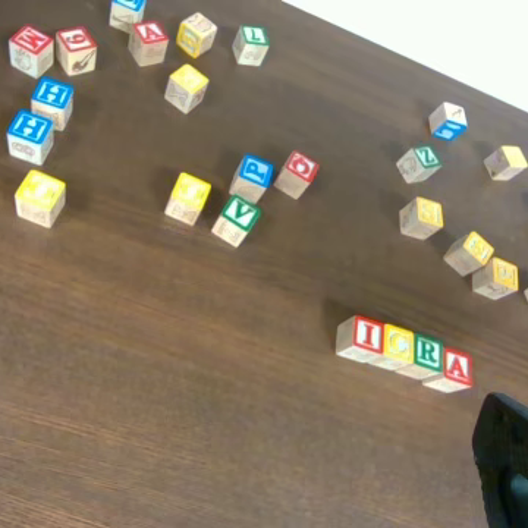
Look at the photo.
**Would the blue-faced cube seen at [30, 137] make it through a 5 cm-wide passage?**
yes

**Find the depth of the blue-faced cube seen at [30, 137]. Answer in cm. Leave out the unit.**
40.0

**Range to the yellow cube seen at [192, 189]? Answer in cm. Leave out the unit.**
42.3

